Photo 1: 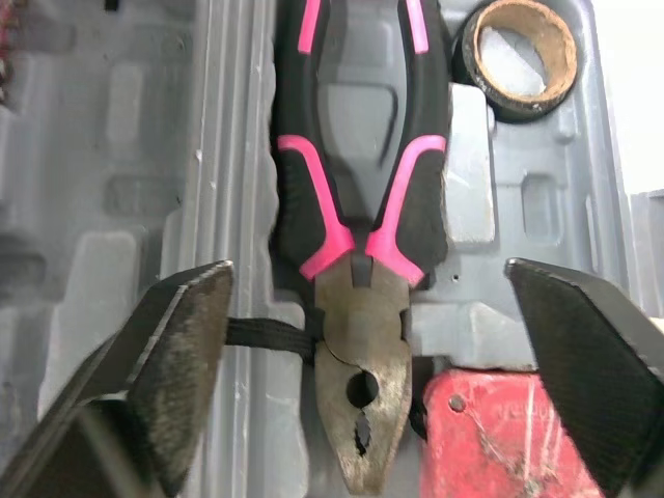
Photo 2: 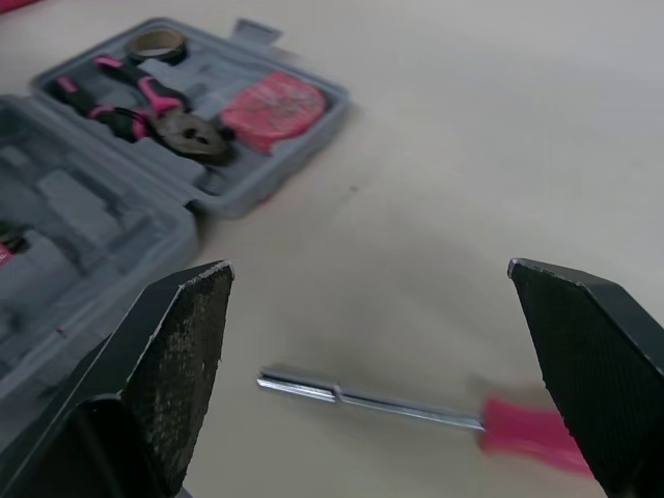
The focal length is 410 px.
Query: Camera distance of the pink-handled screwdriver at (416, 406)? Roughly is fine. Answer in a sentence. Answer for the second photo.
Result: I'd estimate 16 cm.
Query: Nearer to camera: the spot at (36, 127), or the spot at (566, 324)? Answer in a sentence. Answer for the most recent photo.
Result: The spot at (566, 324) is nearer the lens.
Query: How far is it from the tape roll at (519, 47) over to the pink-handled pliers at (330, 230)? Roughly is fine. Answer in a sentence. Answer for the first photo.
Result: My estimate is 10 cm.
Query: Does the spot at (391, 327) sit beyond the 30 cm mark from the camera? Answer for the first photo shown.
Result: No
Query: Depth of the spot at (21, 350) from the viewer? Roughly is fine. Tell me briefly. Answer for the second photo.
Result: Somewhere near 18 cm.
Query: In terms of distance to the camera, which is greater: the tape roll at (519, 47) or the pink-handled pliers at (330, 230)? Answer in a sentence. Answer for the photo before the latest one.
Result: I'd go with the tape roll.
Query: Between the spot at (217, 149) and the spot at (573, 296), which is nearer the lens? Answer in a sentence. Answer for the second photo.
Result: The spot at (573, 296) is nearer the lens.
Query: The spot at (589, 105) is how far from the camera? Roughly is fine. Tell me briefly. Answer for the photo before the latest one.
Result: About 14 cm from the camera.
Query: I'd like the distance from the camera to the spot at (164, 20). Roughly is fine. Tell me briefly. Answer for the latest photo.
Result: Depth: 33 cm.
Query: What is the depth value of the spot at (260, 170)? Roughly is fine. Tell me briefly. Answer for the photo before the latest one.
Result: Around 12 cm.
